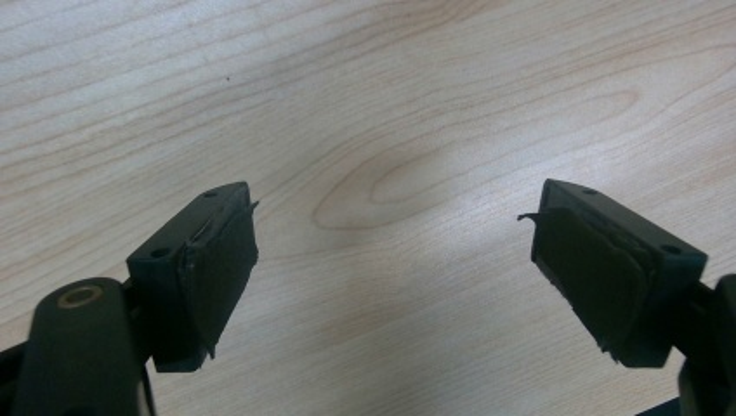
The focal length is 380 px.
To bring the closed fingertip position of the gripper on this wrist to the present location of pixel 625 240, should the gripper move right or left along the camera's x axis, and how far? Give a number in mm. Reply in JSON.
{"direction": "right", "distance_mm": 40}

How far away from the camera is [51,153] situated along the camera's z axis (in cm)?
12.5

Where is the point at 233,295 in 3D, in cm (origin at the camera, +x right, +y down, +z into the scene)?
(-3.2, 2.1, 8.9)

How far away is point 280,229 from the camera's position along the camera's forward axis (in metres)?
0.136

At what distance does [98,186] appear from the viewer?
0.128m

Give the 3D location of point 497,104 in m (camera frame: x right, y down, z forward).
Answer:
(0.046, -0.037, 0.134)

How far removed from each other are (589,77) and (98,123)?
172 millimetres

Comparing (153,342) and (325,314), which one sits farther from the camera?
(325,314)

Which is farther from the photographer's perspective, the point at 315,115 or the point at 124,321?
the point at 315,115

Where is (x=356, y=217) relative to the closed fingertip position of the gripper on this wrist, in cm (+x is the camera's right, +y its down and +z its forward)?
(-1.4, 0.1, 2.5)

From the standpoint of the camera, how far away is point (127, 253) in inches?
5.23

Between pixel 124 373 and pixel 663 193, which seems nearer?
pixel 124 373

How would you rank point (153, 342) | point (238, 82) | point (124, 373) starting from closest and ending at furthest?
point (124, 373) → point (153, 342) → point (238, 82)

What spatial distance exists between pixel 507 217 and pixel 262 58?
0.341ft

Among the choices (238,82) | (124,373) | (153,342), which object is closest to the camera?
(124,373)

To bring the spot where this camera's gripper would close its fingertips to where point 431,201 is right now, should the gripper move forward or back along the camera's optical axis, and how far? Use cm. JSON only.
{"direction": "forward", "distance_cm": 2.6}

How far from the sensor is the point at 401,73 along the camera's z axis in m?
0.130

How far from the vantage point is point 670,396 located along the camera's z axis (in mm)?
158

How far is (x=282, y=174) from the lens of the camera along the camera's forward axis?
13.3cm

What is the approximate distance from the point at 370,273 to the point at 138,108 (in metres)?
0.098

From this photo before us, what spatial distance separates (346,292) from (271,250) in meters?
0.032

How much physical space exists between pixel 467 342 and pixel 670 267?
0.094m

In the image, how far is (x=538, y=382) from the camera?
153mm

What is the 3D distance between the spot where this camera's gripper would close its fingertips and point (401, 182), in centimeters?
2.7

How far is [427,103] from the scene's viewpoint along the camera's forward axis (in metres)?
0.132

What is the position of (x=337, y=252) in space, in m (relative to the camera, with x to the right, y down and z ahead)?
(-0.011, 0.016, 0.138)

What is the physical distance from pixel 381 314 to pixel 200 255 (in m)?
0.086
